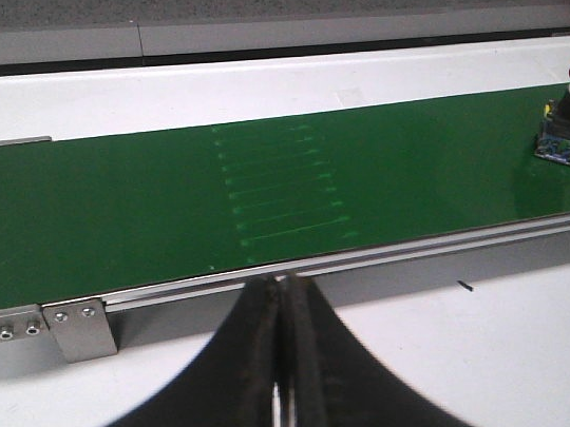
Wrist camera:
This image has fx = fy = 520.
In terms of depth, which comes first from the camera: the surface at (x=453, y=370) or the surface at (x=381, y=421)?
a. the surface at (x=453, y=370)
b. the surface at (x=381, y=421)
b.
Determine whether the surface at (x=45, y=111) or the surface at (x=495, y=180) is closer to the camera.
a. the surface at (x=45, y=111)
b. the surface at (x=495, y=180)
b.
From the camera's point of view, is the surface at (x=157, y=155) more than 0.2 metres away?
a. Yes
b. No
a.
